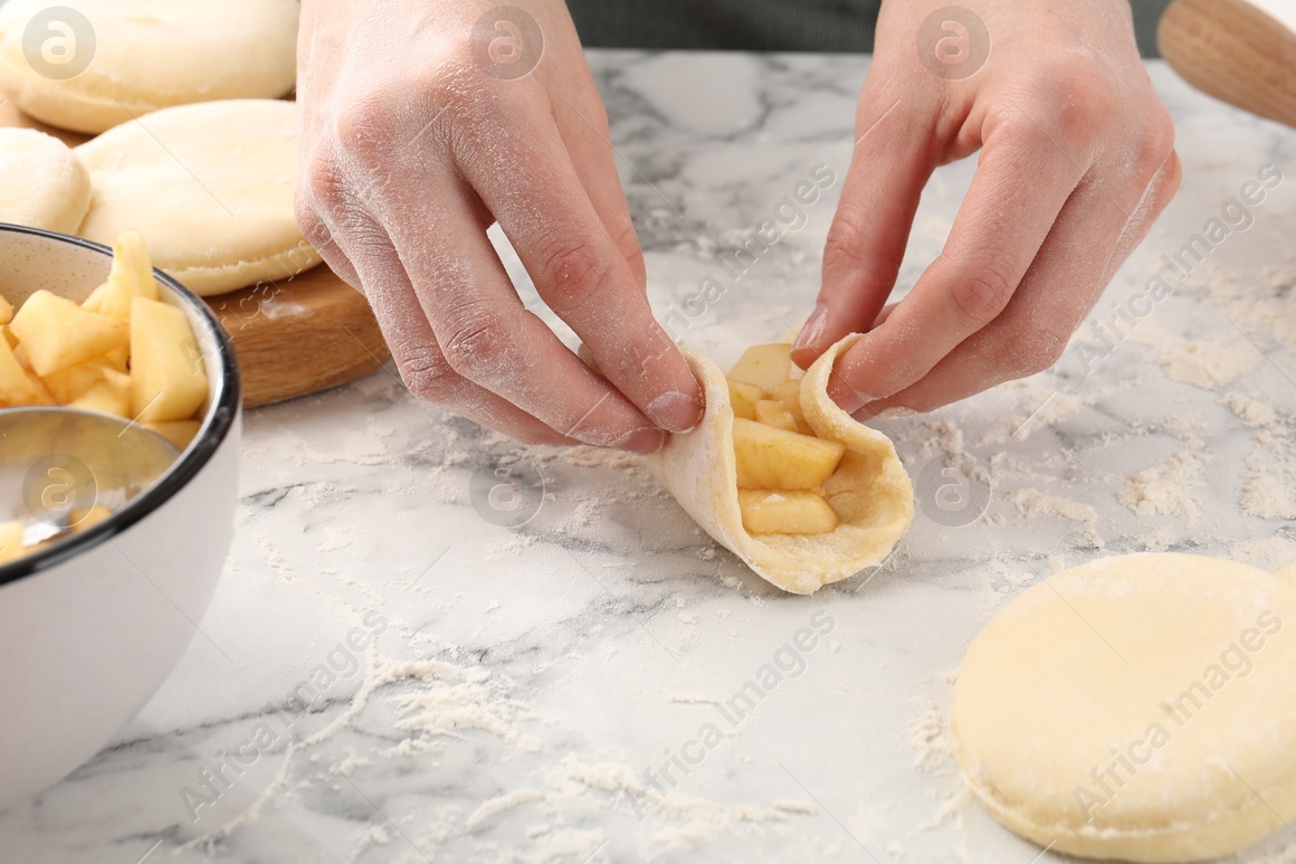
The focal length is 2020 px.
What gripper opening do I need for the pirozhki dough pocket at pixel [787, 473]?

It's about 5.7 cm across.

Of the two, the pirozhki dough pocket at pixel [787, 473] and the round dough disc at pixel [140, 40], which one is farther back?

I'd go with the round dough disc.

